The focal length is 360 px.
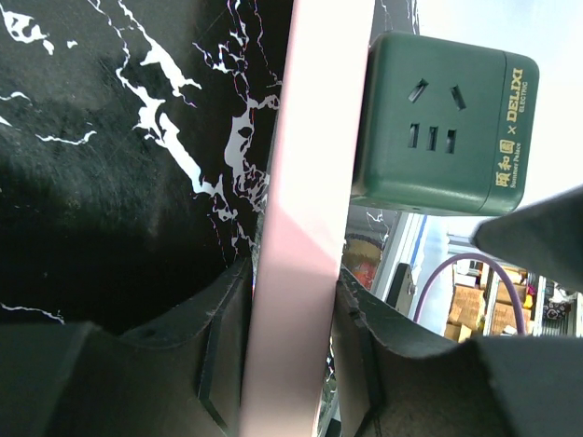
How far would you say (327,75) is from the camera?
0.117 meters

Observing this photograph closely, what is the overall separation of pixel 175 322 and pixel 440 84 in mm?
107

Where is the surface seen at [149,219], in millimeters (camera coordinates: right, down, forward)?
(-43, 0, 111)

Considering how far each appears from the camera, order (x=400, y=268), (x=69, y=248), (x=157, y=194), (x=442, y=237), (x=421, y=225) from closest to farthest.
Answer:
(x=69, y=248) → (x=157, y=194) → (x=400, y=268) → (x=421, y=225) → (x=442, y=237)

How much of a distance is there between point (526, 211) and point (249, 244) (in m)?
0.134

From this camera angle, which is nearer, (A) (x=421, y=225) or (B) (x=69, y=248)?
(B) (x=69, y=248)

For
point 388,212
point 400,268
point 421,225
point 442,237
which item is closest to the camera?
point 388,212

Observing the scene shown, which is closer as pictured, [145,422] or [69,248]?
[145,422]

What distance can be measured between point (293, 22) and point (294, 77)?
0.020 meters

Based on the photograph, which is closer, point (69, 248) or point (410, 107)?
point (69, 248)

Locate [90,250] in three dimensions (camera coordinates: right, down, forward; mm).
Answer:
(-54, 8, 96)

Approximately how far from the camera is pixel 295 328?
0.389ft

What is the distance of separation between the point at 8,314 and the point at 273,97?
0.392 ft

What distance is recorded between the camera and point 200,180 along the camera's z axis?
0.415 feet

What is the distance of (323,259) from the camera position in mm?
119

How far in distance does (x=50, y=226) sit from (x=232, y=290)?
0.049m

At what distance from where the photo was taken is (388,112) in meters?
0.117

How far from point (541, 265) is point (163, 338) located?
7.15 inches

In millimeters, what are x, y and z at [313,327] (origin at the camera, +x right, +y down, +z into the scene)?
(7, 36, 119)

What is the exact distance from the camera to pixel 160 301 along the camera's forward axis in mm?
119

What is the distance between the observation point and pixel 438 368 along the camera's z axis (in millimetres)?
44

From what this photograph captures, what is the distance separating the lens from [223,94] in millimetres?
131

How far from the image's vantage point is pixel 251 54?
0.141 meters
